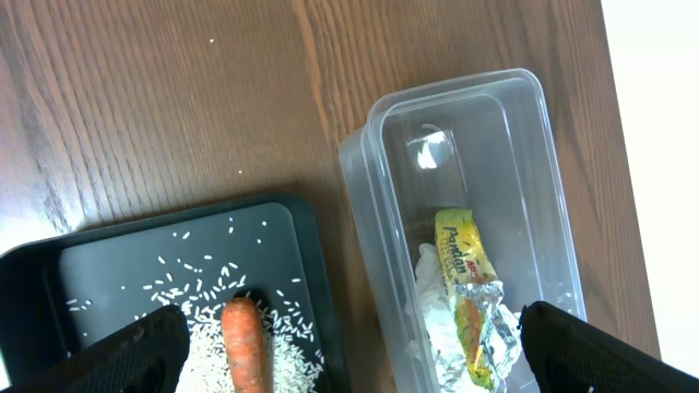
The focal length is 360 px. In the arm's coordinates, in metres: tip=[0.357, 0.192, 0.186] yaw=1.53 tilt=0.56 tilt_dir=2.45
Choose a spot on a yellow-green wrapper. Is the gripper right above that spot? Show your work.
Yellow-green wrapper: at (464, 277)
Spot straight below the gripper: (260, 235)
Error right in the picture ≈ 0.166 m
Error up in the picture ≈ -0.037 m
Picture right, in the arm's axes = (cos(yaw), sin(yaw)) = (cos(1.53), sin(1.53)) = (0.041, 0.999)
Picture up, in the arm's axes = (-sin(yaw), cos(yaw)) = (-0.999, 0.041)
Move = error right × picture right + error up × picture up = 0.166 × (0.041, 0.999) + (-0.037) × (-0.999, 0.041) = (0.044, 0.164) m
New position = tip + move = (0.357, 0.192) + (0.044, 0.164) = (0.401, 0.356) m
Distance to move = √(0.044² + 0.164²) = 0.170 m
Lined up (within 0.02 m)? 0.170 ≥ 0.02, so no
